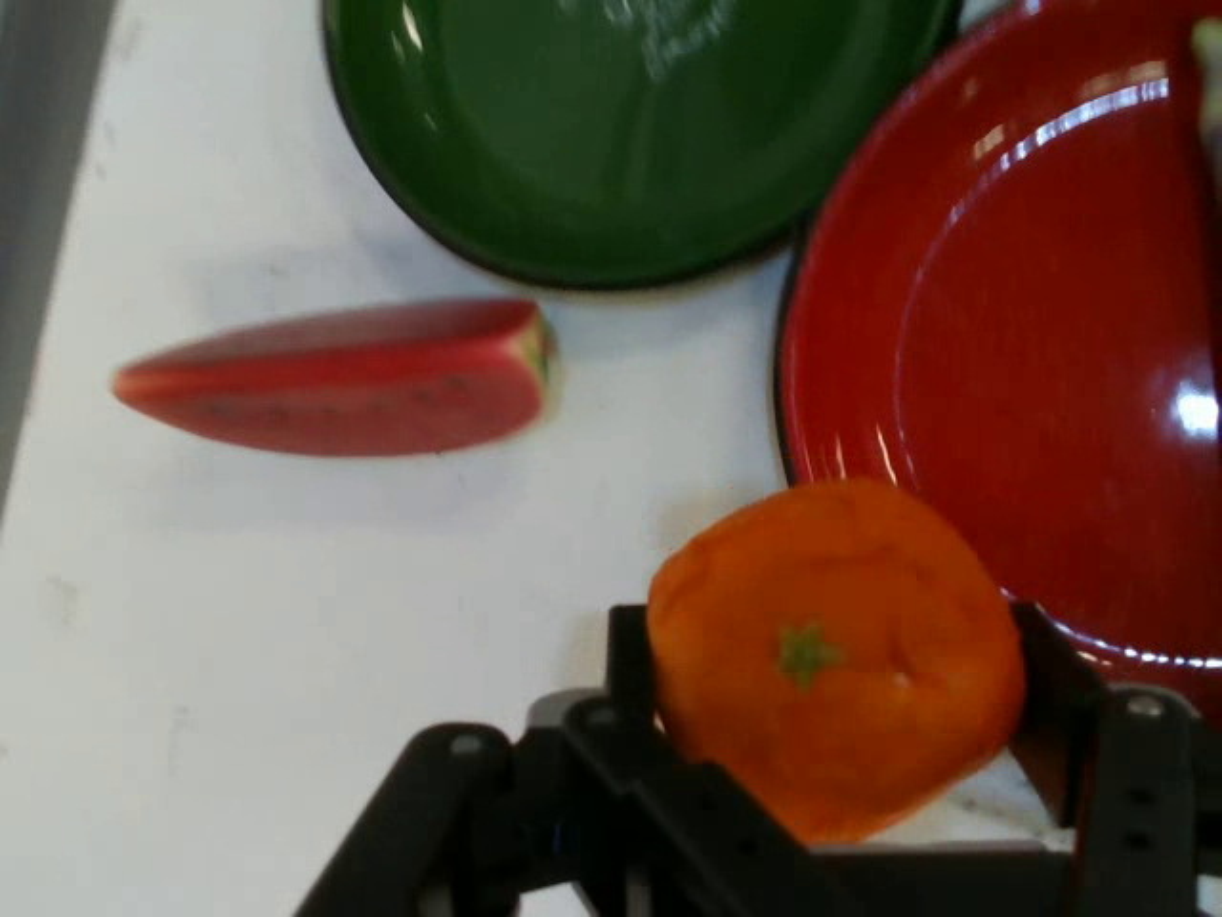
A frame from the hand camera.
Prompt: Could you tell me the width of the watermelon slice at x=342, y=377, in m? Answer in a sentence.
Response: The span of the watermelon slice at x=342, y=377 from edge to edge is 0.051 m.

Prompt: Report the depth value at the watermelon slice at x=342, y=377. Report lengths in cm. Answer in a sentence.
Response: From where the picture was taken, the watermelon slice at x=342, y=377 is about 36.4 cm away.

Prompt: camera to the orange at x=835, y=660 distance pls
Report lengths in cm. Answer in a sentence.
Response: The camera sees the orange at x=835, y=660 at a depth of 15.1 cm.

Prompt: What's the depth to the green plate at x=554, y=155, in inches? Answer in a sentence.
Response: The z-distance from the camera to the green plate at x=554, y=155 is 16.3 in.

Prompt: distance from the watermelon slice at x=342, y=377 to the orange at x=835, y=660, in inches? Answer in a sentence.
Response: The direct distance between the watermelon slice at x=342, y=377 and the orange at x=835, y=660 works out to 9.7 in.

